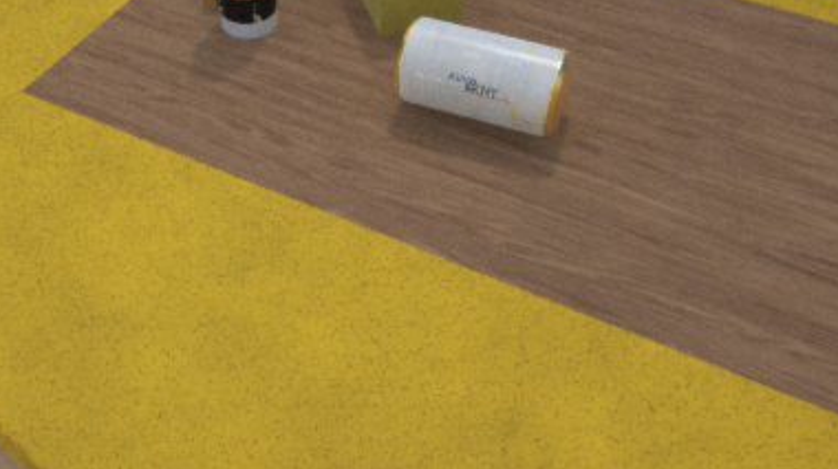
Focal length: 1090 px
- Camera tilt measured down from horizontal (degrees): 48
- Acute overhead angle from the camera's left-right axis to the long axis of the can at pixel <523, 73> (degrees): 20
